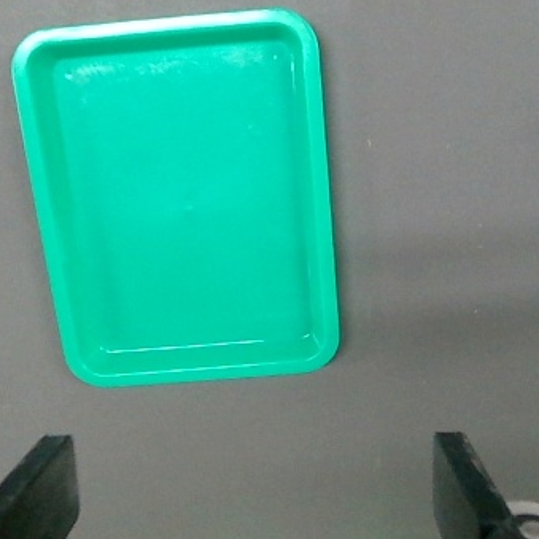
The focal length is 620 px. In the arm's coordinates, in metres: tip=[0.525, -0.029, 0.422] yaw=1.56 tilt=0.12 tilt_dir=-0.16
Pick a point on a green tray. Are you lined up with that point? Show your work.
Green tray: pixel (180, 196)
Where the gripper would land: (292, 214)
Gap right in the picture ≈ -0.104 m
Gap up in the picture ≈ 0.019 m
Picture right, in the arm's axes = (cos(yaw), sin(yaw)) = (cos(1.56), sin(1.56)) = (0.011, 1.000)
Picture up, in the arm's axes = (-sin(yaw), cos(yaw)) = (-1.000, 0.011)
Move = gap right * picture right + gap up * picture up = -0.104 * (0.011, 1.000) + 0.019 * (-1.000, 0.011) = (-0.020, -0.104) m
Goal = tip + move = (0.525, -0.029) + (-0.020, -0.104) = (0.505, -0.133) m
Distance to move = sqrt((-0.020)^2 + (-0.104)^2) = 0.106 m
Lined up (within 0.02 m)? 0.106 >= 0.02, so no
